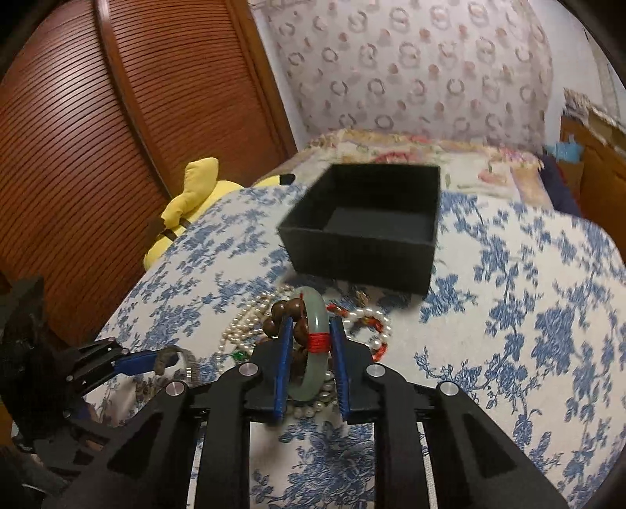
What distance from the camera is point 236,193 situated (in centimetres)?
43.7

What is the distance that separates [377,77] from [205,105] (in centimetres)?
140.3

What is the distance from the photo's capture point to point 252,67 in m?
0.917

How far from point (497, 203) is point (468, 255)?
0.114 m

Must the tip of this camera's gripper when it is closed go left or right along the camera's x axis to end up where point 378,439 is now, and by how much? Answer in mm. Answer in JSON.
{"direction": "right", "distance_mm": 18}

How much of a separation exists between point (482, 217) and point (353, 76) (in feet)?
6.412

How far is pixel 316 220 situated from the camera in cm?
25.5

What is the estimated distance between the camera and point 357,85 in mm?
1553

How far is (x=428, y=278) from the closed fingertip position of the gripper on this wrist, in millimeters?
96

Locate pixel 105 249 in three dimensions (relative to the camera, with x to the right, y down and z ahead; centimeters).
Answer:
(-70.9, -4.9, 60.4)

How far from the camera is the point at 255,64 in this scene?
0.922 meters

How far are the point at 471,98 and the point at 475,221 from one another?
1845 millimetres

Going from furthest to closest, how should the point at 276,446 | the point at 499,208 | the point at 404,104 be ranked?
the point at 404,104 > the point at 499,208 > the point at 276,446

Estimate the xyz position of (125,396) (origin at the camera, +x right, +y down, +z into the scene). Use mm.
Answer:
(-203, 145, 174)

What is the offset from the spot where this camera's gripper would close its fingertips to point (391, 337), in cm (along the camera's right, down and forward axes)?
(5.7, 1.7, 3.6)

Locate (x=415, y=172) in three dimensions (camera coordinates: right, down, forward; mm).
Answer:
(110, -97, 225)

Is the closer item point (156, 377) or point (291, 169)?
point (156, 377)

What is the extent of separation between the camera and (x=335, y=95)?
1702mm

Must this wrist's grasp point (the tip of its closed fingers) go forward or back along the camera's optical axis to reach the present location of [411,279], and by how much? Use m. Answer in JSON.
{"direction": "forward", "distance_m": 0.044}

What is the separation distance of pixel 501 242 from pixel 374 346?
0.566 feet

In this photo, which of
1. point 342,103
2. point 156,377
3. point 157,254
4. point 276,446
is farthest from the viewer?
point 342,103

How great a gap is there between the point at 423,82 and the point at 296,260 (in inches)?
76.63

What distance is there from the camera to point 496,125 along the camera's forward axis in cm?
121.2

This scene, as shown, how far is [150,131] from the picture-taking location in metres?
0.624

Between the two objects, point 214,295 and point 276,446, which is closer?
point 276,446

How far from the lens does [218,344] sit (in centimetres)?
20.1

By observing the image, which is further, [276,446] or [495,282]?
[495,282]
